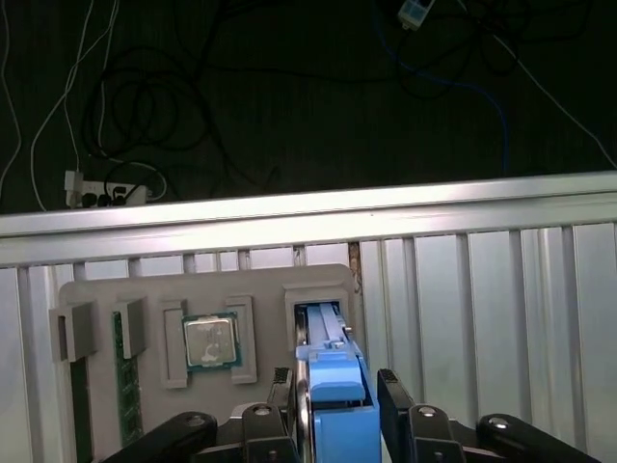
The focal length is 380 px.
Could you tell me the width of the processor, in cm? -> approximately 3.6 centimeters
Work out how far the grey parts tray at (96, 299) is from the processor at (211, 340). Give it in cm. -> approximately 8.7 centimeters
Tell me which of the disk and the processor is more distant from the lens. -> the processor
